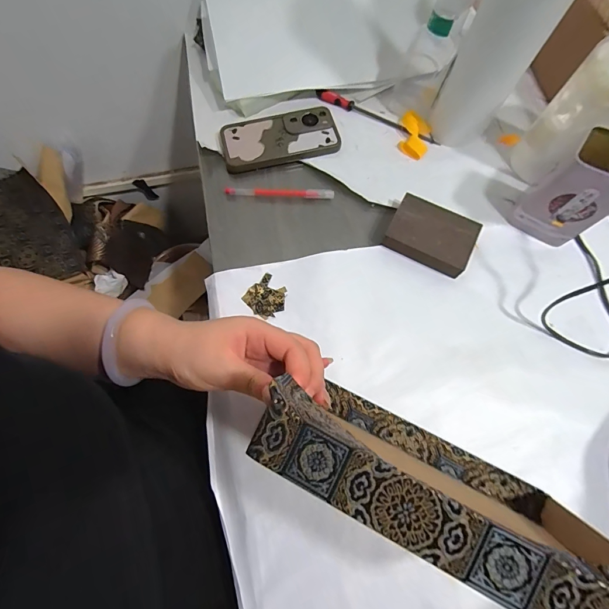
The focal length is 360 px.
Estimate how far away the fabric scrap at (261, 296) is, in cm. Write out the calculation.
Opposite edges: (254, 314), (284, 287)
True size parallel to the image plane ≈ 4.9 cm
Apparent size = √((284 - 254)² + (314 - 287)²) = 40 px
Distance from the camera = focal length × true size / apparent size = 360 × 4.9 / 40 = 44.1 cm
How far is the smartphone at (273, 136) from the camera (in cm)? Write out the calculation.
Opposite edges: (222, 151), (336, 128)
True size parallel to the image plane ≈ 16.6 cm
Apparent size = √((336 - 222)² + (151 - 128)²) = 116 px
Distance from the camera = focal length × true size / apparent size = 360 × 16.6 / 116 = 51.5 cm
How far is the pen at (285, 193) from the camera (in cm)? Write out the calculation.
Opposite edges: (224, 192), (334, 195)
True size parallel to the image plane ≈ 14.8 cm
Apparent size = √((334 - 224)² + (195 - 192)²) = 110 px
Distance from the camera = focal length × true size / apparent size = 360 × 14.8 / 110 = 48.4 cm
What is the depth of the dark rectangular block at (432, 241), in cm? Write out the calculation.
Opposite edges: (391, 218), (471, 253)
True size parallel to the image plane ≈ 10.6 cm
Apparent size = √((471 - 391)² + (253 - 218)²) = 87 px
Distance from the camera = focal length × true size / apparent size = 360 × 10.6 / 87 = 43.9 cm
